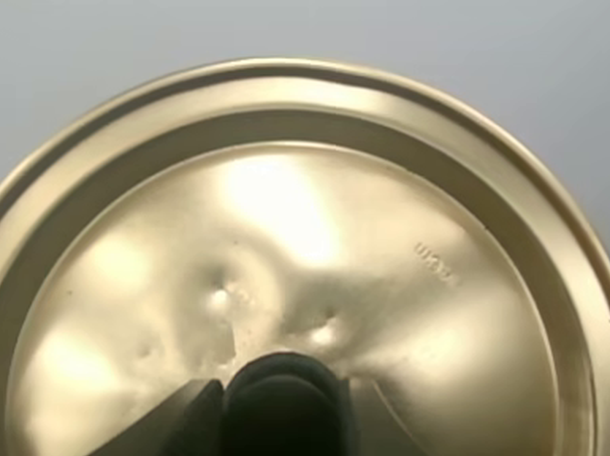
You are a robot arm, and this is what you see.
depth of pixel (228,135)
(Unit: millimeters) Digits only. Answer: 149
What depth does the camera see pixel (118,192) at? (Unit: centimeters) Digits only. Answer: 15
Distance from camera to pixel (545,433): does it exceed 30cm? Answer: Nope.
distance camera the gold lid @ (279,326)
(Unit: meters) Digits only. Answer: 0.14
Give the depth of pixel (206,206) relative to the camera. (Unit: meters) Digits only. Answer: 0.15
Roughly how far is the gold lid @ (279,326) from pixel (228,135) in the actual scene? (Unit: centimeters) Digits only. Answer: 5
